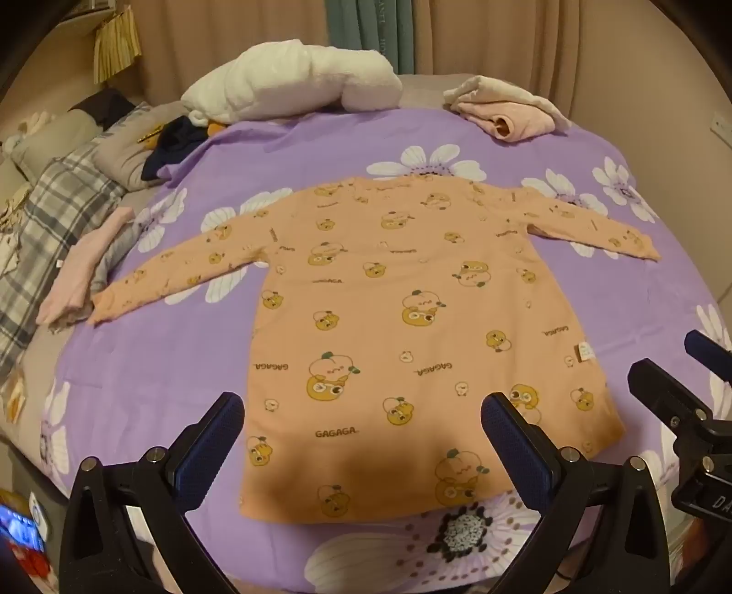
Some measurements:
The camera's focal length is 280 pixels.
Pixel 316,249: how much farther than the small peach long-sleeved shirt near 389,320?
0.071 meters
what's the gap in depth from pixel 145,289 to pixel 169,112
0.299 meters
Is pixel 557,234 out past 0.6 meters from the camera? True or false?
False
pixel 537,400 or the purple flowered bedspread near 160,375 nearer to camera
Pixel 537,400
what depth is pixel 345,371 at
0.244 meters
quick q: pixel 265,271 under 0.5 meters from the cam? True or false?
True
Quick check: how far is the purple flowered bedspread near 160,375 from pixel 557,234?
0.560 meters
